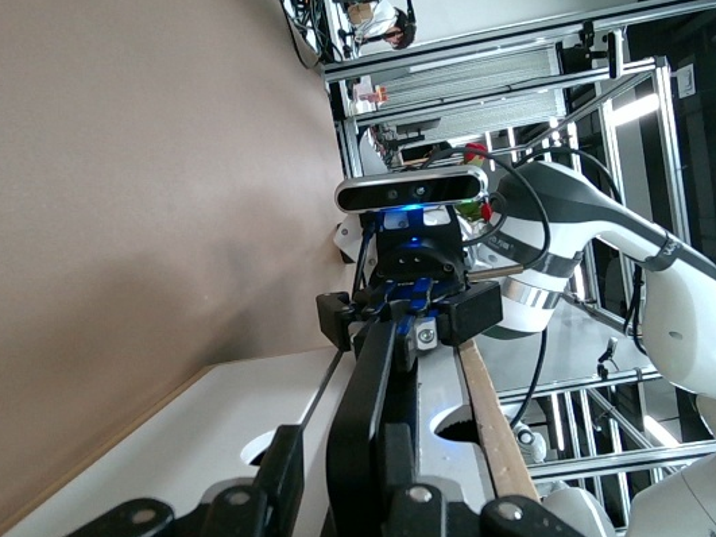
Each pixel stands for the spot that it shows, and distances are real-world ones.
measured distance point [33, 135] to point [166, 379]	17 centimetres.
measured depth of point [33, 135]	27 centimetres.
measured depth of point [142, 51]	40 centimetres.
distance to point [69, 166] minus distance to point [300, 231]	-52 centimetres.
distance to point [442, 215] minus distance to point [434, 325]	6 centimetres.
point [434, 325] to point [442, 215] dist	9 centimetres.
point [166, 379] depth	36 centimetres.
